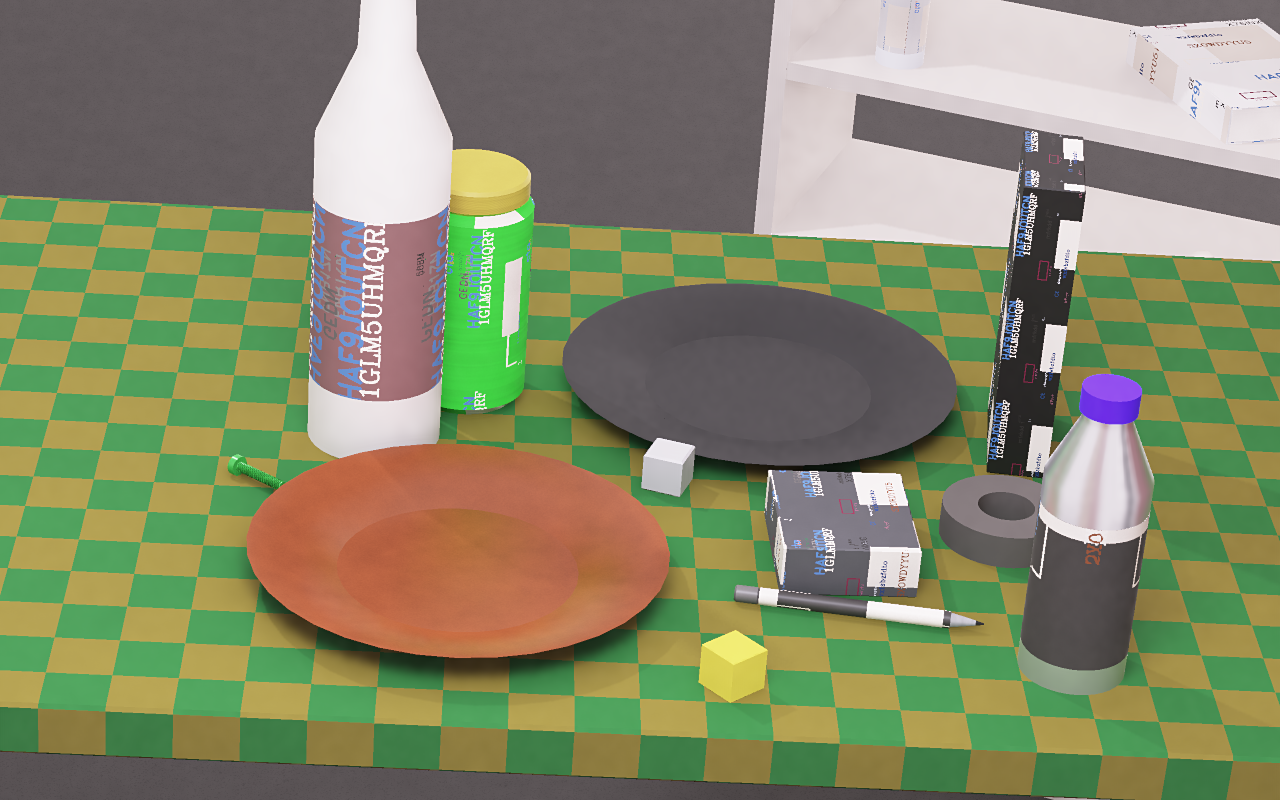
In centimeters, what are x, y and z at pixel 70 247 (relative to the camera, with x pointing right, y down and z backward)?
(-36.1, -9.7, -213.9)

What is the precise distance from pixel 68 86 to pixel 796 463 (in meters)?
2.980

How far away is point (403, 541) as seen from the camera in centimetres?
183.3

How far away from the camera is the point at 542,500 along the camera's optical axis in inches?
73.68

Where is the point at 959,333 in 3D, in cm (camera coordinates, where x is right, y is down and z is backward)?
(20.0, -4.2, -211.6)

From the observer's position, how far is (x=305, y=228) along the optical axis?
7.178 feet

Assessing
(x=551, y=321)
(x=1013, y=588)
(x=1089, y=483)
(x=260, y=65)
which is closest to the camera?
(x=1089, y=483)

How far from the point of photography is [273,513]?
1825 mm

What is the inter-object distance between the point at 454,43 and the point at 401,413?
122.25 inches

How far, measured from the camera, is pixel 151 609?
1.762m

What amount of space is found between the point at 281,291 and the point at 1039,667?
0.594 m

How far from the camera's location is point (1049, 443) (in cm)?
194.2

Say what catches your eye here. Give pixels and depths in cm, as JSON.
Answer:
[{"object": "box", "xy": [1035, 303], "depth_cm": 190.3}, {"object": "bolt", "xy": [242, 466], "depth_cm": 188.8}]

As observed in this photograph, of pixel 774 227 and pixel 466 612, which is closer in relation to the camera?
pixel 466 612

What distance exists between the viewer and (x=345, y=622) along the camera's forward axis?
1.736m

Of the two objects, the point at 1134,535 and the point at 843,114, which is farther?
the point at 843,114

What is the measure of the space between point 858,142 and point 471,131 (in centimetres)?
139.2

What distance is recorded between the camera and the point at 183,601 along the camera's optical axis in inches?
69.71
